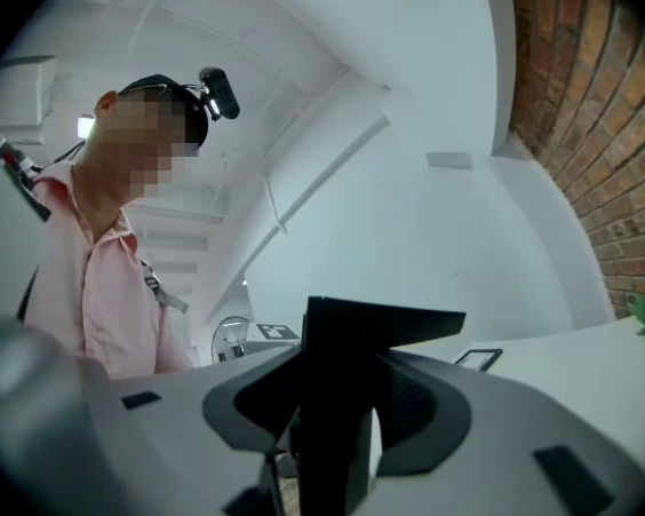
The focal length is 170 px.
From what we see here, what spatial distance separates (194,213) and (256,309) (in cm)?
197.0

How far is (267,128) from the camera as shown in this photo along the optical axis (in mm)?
1781

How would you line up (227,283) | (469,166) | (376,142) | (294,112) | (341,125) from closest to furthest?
1. (469,166)
2. (376,142)
3. (341,125)
4. (294,112)
5. (227,283)

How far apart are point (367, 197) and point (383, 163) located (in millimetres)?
256

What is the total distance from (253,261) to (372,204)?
1.593m

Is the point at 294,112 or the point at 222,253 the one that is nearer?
the point at 294,112

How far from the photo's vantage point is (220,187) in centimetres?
235.0

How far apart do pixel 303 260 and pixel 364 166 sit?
0.868 metres

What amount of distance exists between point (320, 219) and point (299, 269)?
0.466 metres

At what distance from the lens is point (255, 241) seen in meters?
1.948

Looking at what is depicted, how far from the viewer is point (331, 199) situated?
1286 mm

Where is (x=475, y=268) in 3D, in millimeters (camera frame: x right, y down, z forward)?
(724, 47, 645)

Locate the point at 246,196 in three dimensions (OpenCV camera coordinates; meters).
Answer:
(-1.074, -0.866, 2.265)

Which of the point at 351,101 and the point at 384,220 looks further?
the point at 351,101

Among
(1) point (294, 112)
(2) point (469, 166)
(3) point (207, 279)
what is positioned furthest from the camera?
(3) point (207, 279)

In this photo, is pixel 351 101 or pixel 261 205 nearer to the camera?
pixel 351 101

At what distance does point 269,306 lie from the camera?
176.1 centimetres

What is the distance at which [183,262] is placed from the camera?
11.940ft

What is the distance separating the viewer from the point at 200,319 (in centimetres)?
386.5

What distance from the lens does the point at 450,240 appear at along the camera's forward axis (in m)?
0.738

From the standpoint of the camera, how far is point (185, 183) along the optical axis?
2.151 m

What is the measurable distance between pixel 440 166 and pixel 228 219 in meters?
2.989

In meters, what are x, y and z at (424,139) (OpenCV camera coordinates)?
(0.516, -0.618, 0.696)
